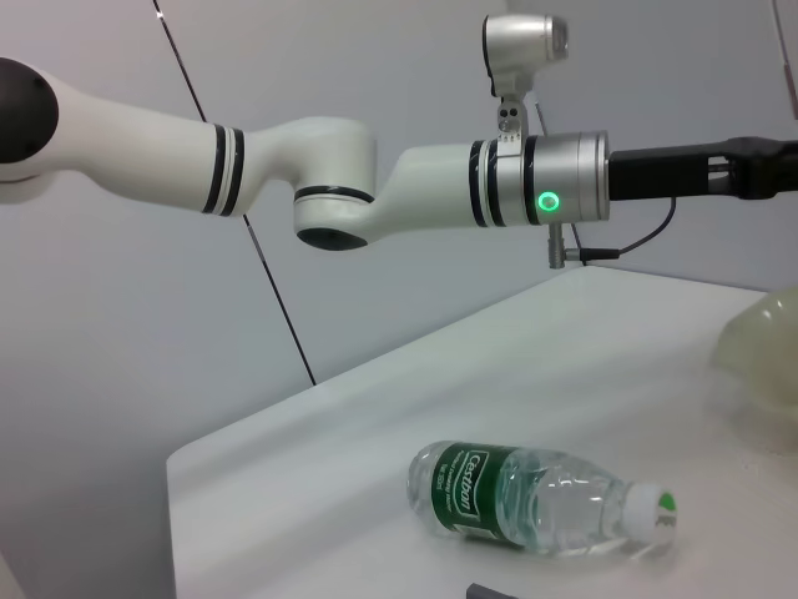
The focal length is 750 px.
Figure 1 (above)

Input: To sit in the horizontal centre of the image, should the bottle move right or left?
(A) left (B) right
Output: A
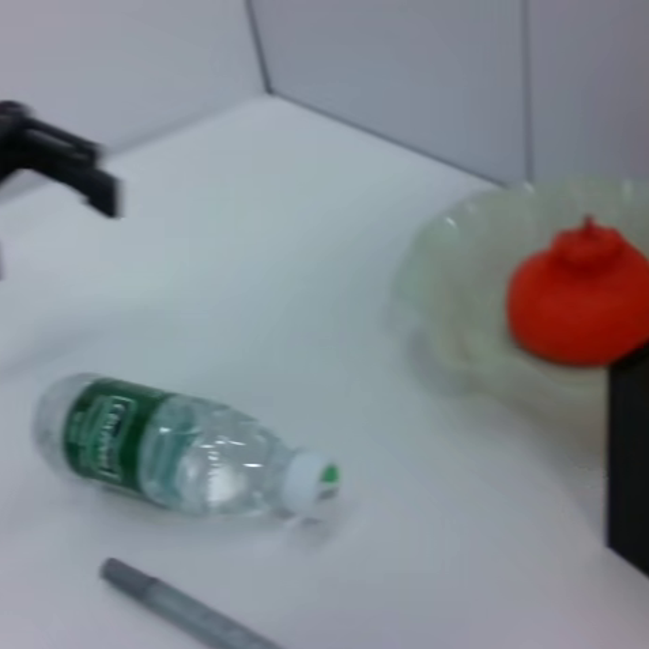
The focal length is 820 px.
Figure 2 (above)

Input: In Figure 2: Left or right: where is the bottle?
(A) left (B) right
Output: A
